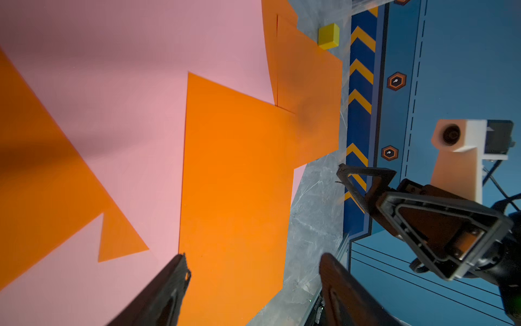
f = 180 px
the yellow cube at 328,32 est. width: 3.8 centimeters.
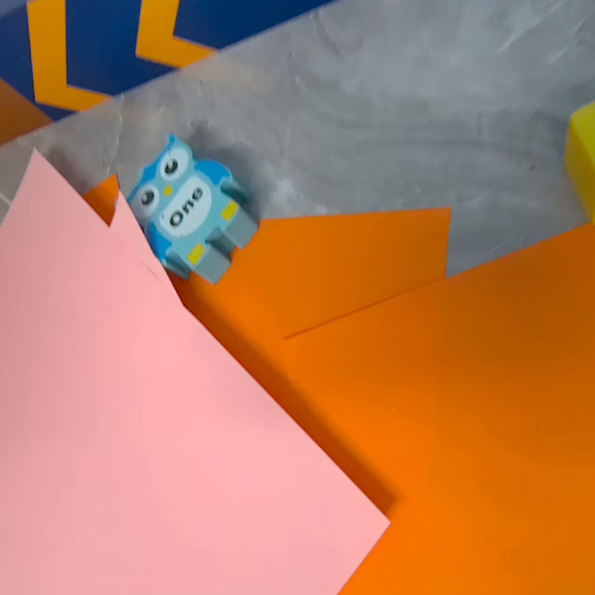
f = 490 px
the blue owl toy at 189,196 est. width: 6.5 centimeters.
